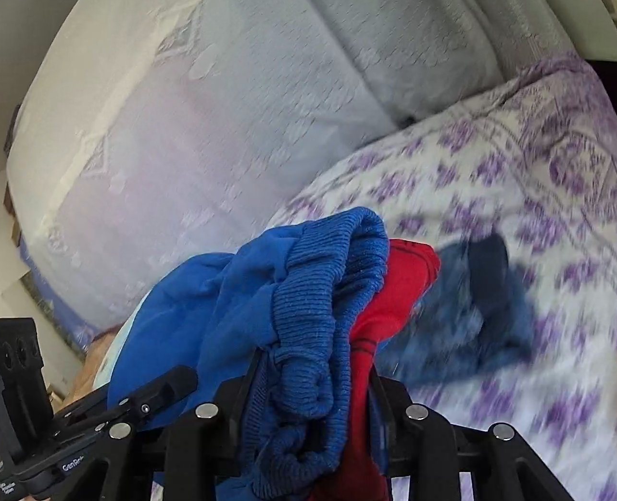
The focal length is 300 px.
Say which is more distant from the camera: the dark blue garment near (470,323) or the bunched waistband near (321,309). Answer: The dark blue garment sits farther back.
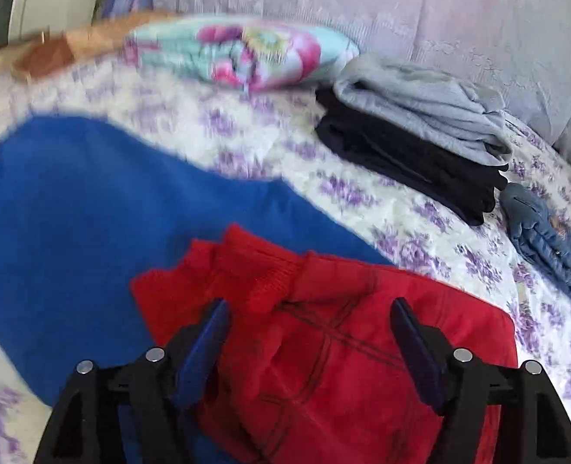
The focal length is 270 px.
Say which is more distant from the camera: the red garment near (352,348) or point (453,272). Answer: Point (453,272) sits farther back.
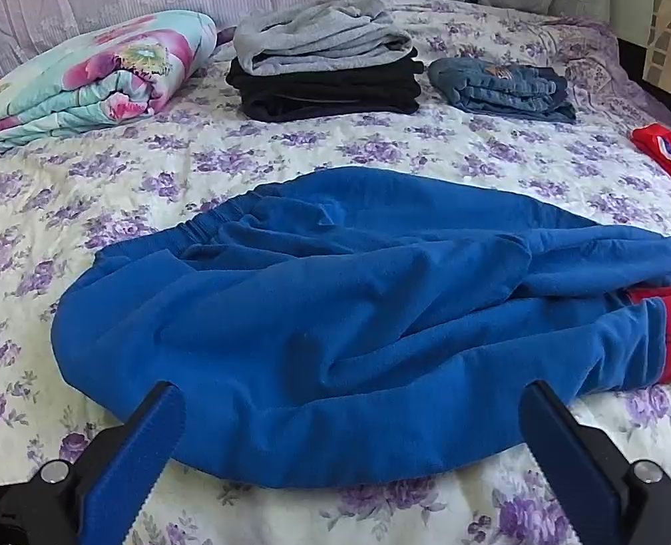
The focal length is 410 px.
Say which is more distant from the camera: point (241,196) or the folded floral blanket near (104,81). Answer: The folded floral blanket near (104,81) sits farther back.
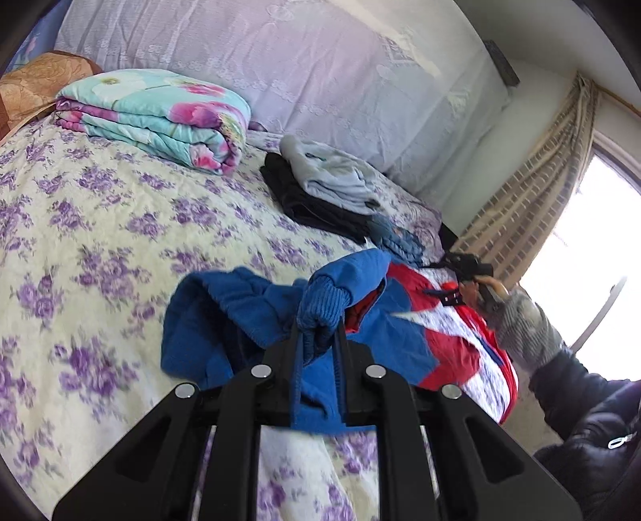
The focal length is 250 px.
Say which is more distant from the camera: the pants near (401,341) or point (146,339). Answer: The pants near (401,341) sits farther back.
